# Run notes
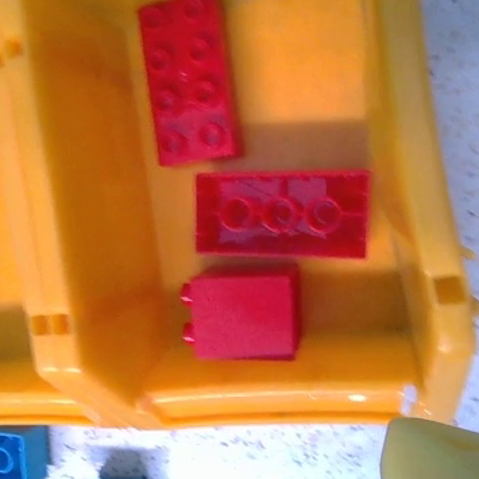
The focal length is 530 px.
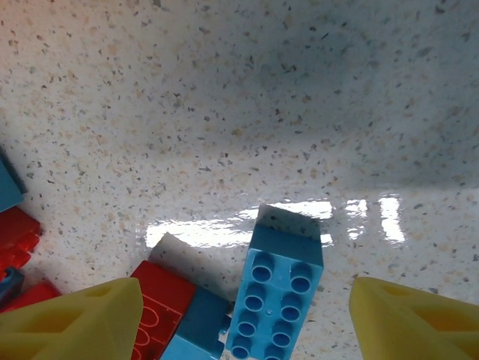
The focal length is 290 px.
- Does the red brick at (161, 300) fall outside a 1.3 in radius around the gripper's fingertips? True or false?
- true
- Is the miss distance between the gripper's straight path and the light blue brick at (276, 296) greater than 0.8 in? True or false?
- true
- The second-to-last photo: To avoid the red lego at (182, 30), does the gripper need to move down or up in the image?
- down
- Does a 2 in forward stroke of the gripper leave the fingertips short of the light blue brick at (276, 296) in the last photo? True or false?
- false
